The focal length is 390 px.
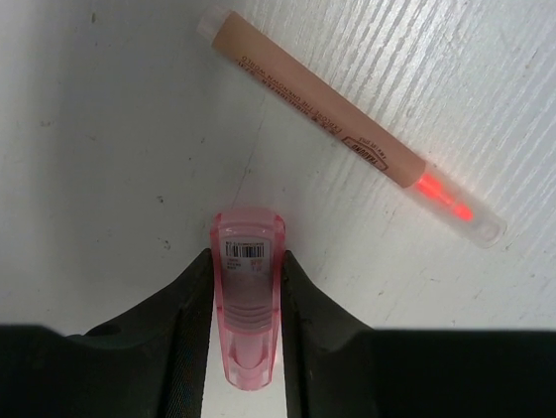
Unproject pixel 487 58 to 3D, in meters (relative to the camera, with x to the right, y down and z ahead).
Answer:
(0.063, -0.045, 0.119)

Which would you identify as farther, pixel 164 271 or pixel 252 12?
pixel 164 271

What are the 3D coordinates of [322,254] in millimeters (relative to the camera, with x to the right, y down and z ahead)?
(17, 17, 148)

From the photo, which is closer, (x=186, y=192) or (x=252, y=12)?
(x=252, y=12)

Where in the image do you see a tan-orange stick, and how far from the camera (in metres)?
(344,125), 0.118 metres

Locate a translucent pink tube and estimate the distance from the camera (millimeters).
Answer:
(246, 319), 145 millimeters

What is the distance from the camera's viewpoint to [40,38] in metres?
0.114

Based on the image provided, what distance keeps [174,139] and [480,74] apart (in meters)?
0.098

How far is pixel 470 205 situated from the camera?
13.8 cm

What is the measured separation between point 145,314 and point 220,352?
94mm

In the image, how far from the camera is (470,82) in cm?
12.2

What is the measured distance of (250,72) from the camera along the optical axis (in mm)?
114

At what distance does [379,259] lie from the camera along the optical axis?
0.490 feet

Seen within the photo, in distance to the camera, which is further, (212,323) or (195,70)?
(212,323)

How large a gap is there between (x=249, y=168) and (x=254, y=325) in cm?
5.9

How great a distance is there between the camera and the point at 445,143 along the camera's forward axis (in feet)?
0.427

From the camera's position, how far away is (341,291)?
0.156m

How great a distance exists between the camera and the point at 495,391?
31mm

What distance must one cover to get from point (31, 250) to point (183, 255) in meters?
0.060
